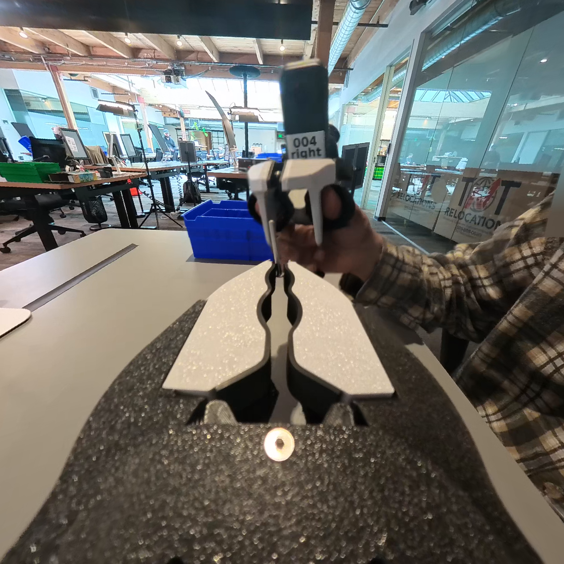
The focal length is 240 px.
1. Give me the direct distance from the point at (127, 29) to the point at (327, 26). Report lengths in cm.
272.1
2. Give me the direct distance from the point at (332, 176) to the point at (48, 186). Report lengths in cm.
239.9
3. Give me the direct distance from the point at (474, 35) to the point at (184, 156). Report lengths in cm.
364.2
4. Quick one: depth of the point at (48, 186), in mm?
1710
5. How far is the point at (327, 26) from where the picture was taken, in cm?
296.3
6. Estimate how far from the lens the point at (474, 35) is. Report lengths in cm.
226.3
